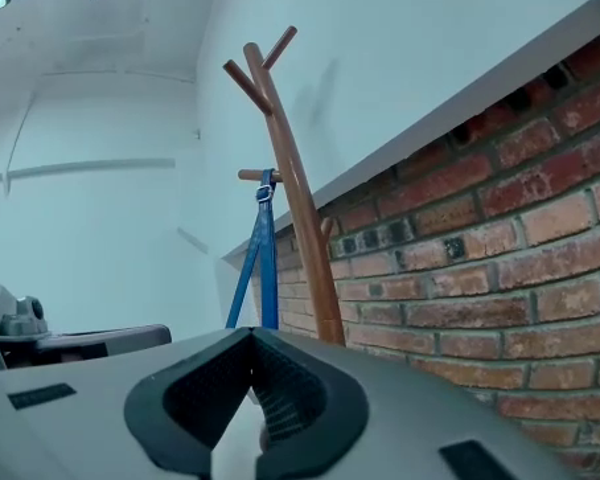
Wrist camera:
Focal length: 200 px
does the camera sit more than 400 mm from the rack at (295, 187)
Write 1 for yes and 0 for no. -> 0
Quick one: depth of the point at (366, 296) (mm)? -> 488 mm
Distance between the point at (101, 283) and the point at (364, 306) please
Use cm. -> 120.6 cm
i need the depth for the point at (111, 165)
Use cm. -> 84.9 cm
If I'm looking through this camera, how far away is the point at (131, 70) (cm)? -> 98.2 cm
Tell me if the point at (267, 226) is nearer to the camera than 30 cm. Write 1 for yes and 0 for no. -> 1
